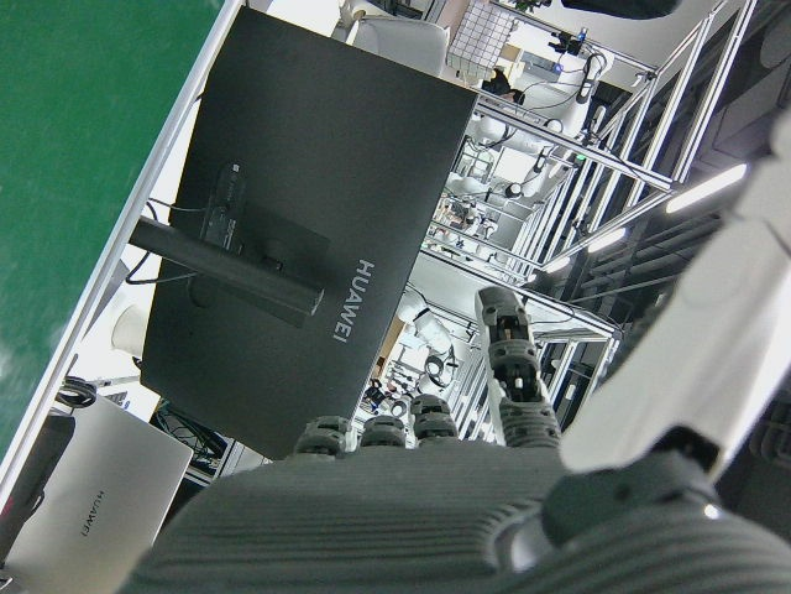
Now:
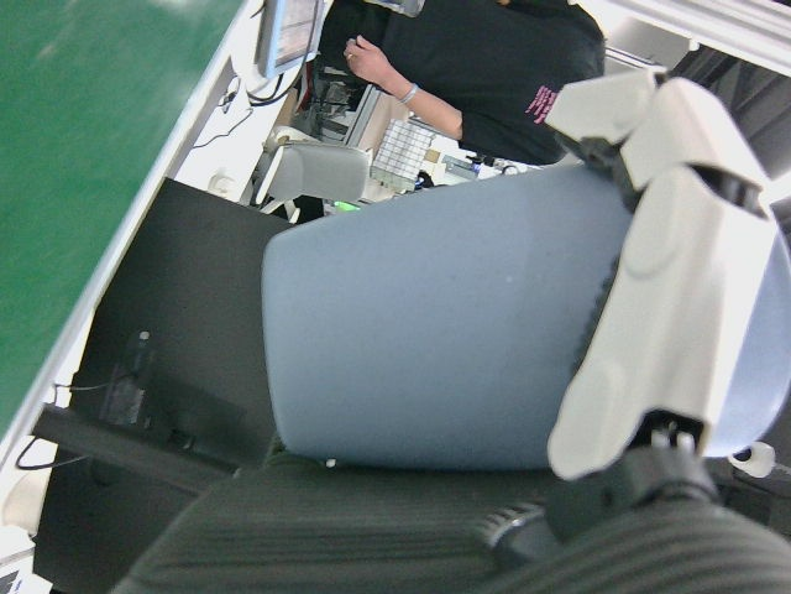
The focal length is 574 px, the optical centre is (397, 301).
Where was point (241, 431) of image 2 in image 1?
[326, 259]
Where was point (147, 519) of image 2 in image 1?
[241, 338]
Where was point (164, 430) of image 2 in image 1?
[255, 257]
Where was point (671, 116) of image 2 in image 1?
out of view
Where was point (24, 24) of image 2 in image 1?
out of view
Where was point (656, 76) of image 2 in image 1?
out of view
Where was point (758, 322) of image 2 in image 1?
out of view
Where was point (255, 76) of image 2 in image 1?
out of view
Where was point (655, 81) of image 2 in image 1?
out of view
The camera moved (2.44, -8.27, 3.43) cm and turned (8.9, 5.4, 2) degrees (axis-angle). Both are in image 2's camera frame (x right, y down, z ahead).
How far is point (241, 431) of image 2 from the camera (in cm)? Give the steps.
In image 1: (326, 259)
Lens distortion: small
With the camera's turn undone = (326, 259) rotated by (-8.9, -5.4, -2) degrees = (270, 352)
Shift in y = 352 - 431 = -79 px
Pixels from centre = 352 - 301 = 51 px
Depth = (focal length * move down - pixels from centre * move ahead) / shift = (574 * (-8.27) - 51 * 3.43) / (-79) = (-4746.98 - 174.93) / (-79) = -4921.91 / (-79) = 62.3 cm
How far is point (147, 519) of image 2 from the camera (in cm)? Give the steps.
In image 1: (241, 338)
Lens distortion: small
With the camera's turn undone = (241, 338) rotated by (-8.9, -5.4, -2) degrees = (180, 439)
Shift in y = 439 - 519 = -80 px
Pixels from centre = 439 - 301 = 138 px
Depth = (focal length * move down - pixels from centre * move ahead) / shift = (574 * (-8.27) - 138 * 3.43) / (-80) = (-4746.98 - 473.34) / (-80) = -5220.32 / (-80) = 65.3 cm
